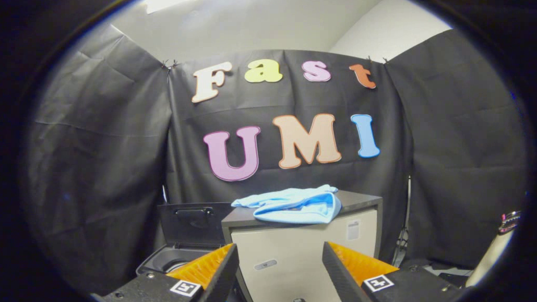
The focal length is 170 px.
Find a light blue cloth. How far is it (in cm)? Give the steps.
Pixel: (297, 206)
Edge pixels: (254, 211), (340, 202)
Size in pixels = √((340 - 254)² + (211 - 202)²) = 86 px
Physical size ≈ 18.1 cm
Distance from the camera = focal length × physical size / size in pixels = 170 × 18.1 / 86 = 35.8 cm
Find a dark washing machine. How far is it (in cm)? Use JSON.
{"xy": [191, 220], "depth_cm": 57.8}
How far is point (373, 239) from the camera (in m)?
0.374
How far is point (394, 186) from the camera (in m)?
0.904
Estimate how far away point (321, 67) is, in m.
0.832
